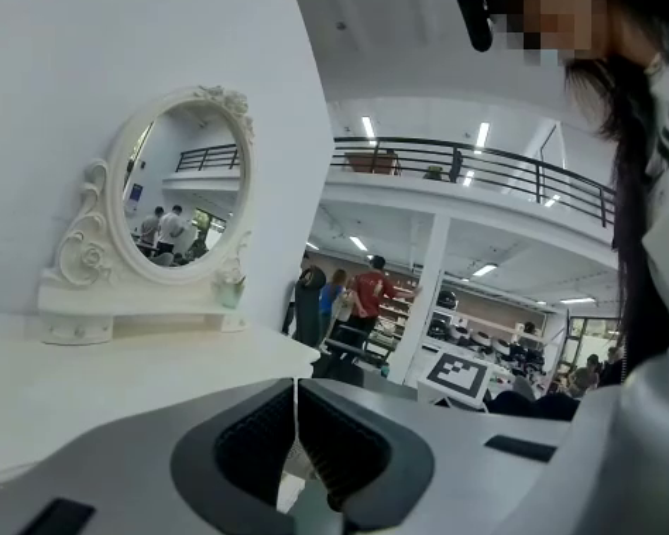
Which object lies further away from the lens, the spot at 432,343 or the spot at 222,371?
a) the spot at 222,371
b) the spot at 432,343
b) the spot at 432,343
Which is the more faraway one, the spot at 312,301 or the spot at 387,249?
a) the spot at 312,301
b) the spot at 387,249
b) the spot at 387,249
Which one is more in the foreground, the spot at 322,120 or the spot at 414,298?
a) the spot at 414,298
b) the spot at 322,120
b) the spot at 322,120
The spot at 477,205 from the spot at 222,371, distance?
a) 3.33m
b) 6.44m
a) 3.33m
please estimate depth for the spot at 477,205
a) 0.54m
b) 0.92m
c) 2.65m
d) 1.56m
c) 2.65m
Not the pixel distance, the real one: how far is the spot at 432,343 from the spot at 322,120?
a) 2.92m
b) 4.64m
a) 2.92m
